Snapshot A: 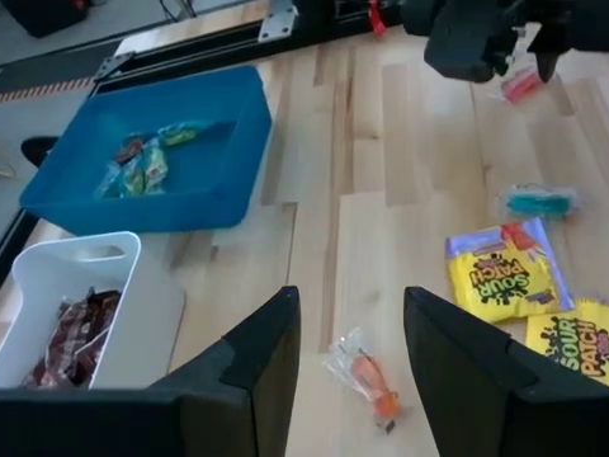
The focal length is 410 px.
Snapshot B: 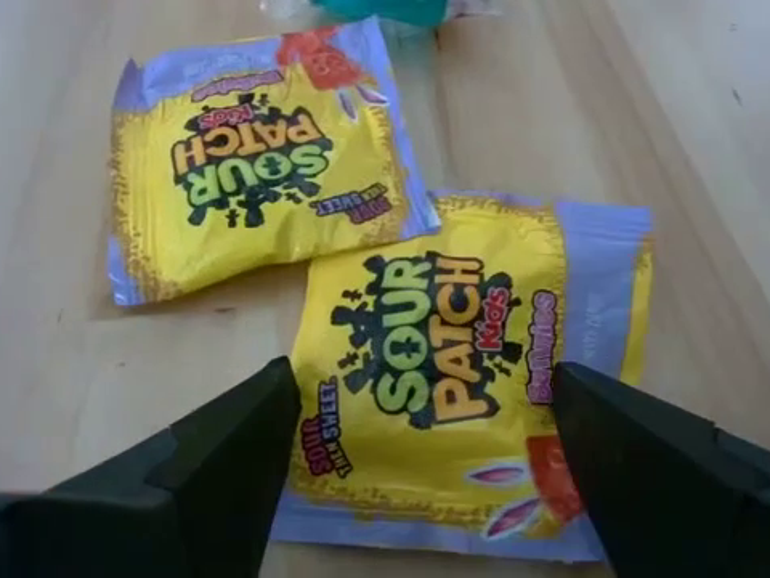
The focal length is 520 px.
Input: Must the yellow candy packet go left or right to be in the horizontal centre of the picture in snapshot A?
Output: left
